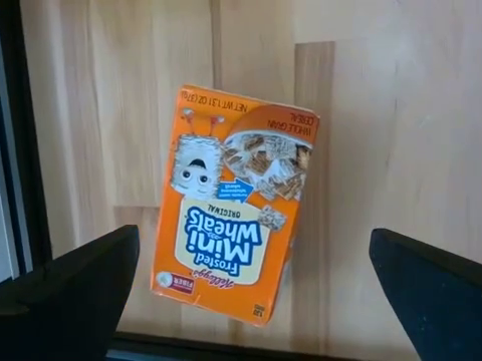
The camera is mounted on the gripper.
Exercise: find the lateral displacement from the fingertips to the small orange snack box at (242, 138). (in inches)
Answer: left by 0.1 inches
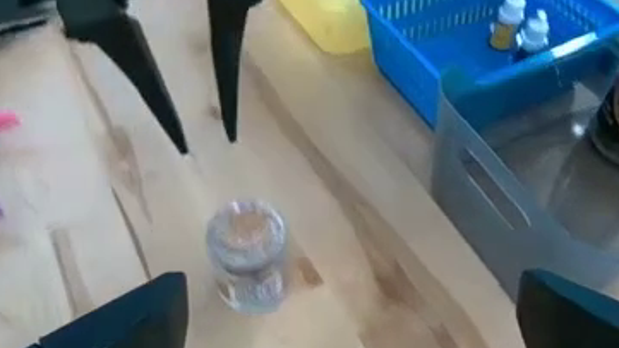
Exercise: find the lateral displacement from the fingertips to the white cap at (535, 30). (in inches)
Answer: right by 5.6 inches
